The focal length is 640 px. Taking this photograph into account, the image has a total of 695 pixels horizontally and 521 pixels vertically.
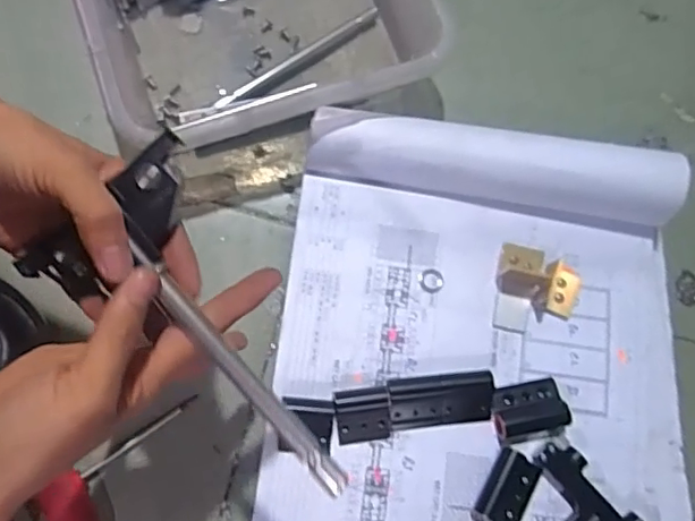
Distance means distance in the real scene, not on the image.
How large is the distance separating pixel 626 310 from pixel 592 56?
22.8 centimetres

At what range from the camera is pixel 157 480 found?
47.0 centimetres

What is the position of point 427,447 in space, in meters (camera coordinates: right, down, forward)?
(0.061, 0.142, 0.490)

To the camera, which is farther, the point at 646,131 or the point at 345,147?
the point at 646,131

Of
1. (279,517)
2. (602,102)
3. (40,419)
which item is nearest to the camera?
(40,419)

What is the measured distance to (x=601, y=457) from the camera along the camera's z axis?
0.497 metres

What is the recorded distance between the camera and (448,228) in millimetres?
522

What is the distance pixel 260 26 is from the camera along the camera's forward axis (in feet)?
1.831

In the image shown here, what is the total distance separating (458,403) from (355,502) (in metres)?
0.107

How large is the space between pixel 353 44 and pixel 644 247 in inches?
11.70

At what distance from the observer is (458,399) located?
0.492 m

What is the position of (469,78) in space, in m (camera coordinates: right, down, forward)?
(0.107, -0.160, 0.569)

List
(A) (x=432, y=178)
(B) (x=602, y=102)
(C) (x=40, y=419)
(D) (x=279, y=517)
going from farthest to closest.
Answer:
(B) (x=602, y=102), (A) (x=432, y=178), (D) (x=279, y=517), (C) (x=40, y=419)

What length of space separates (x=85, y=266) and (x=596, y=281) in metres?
0.389

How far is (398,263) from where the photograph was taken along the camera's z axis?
1.700ft

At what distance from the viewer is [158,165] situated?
1.092ft

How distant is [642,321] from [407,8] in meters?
0.324

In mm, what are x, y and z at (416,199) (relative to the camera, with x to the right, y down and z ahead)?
(56, -49, 524)

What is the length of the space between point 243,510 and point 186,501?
4.2 centimetres

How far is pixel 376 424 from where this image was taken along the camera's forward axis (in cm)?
48.7

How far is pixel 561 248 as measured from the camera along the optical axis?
523mm

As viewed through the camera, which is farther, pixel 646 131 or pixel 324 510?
pixel 646 131
